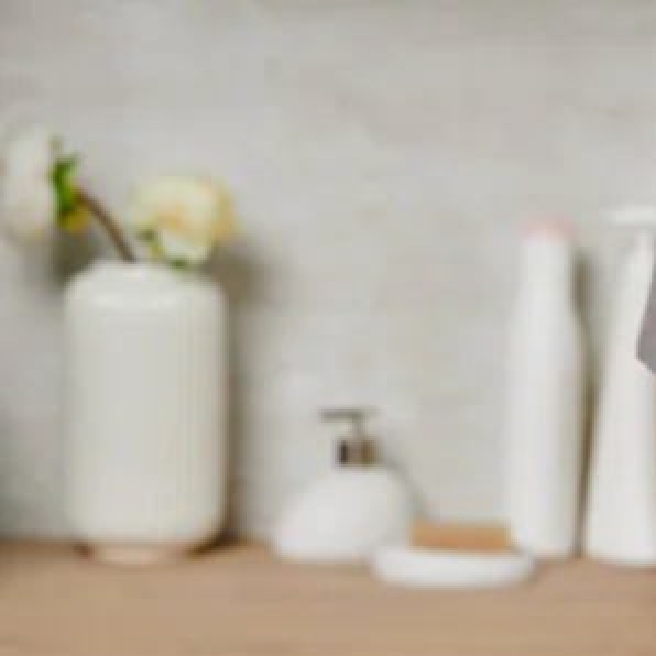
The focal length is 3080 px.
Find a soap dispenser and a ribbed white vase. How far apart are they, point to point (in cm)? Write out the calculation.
Soap dispenser: pixel (346, 503), depth ~ 218.1 cm
Ribbed white vase: pixel (146, 410), depth ~ 210.5 cm
Gap in the image plane ~ 14.7 cm
Depth gap = 218.1 - 210.5 = 7.6 cm
Total distance = sqrt(gap in the image plane**2 + depth gap**2) = sqrt(14.7**2 + 7.6**2) = 16.5 cm
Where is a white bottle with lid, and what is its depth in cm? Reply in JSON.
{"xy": [628, 423], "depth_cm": 216.6}
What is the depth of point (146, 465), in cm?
211.7
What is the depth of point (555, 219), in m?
2.23
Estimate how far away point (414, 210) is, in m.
2.23
